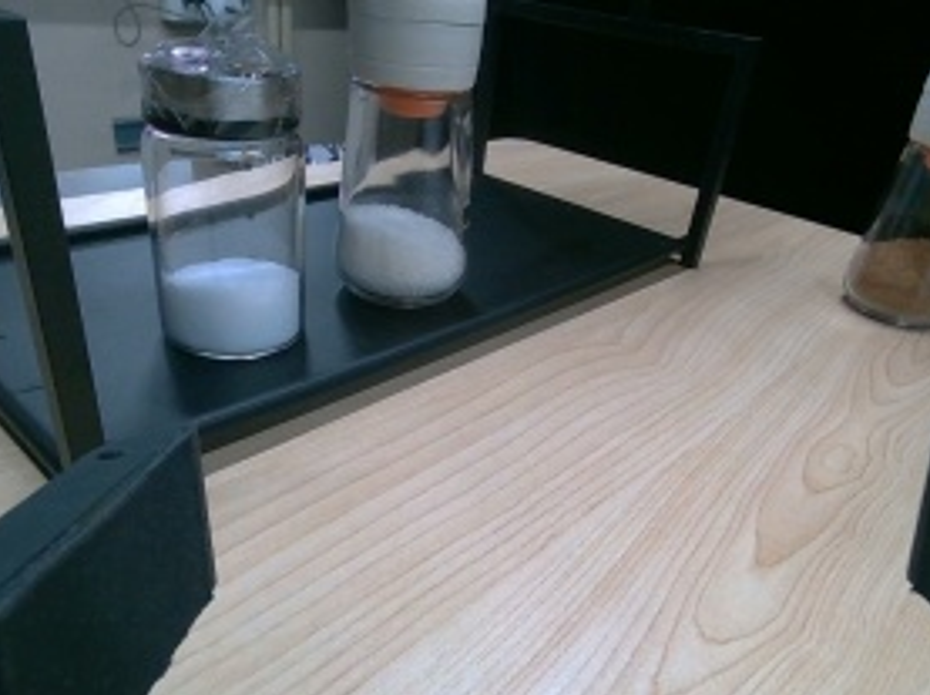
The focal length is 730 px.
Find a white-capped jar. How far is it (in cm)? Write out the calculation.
Pixel: (407, 159)
Edge pixels: (342, 148), (473, 156)
Apparent size = sqrt((473 - 342)^2 + (156 - 148)^2) = 131 px
True size ≈ 5.9 cm
Depth = focal length * true size / apparent size = 730 * 5.9 / 131 = 32.9 cm
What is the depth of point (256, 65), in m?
0.247
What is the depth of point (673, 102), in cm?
97.1
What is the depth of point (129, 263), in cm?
36.8
